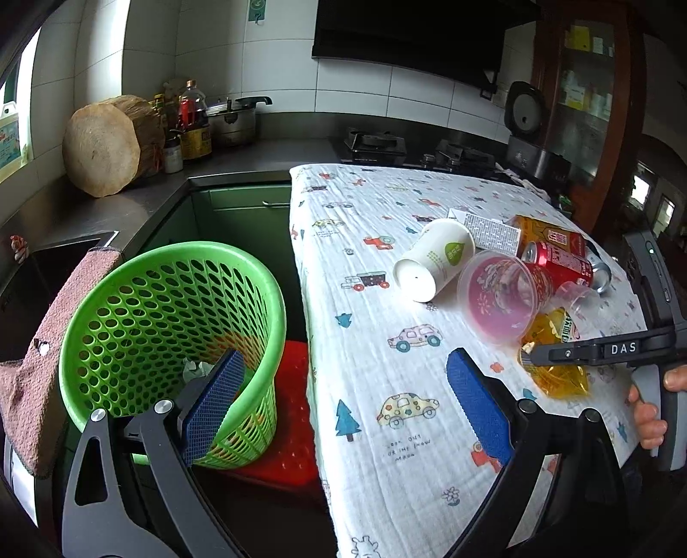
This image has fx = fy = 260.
For this image, determine the depth of the point at [311, 85]. (Unit: mm)
Answer: 908
Depth of the point at [337, 64] from the viewer? (Unit: mm)
Answer: 859
What's the camera depth reading for the point at [256, 416]? (Unit: mm)
Answer: 216
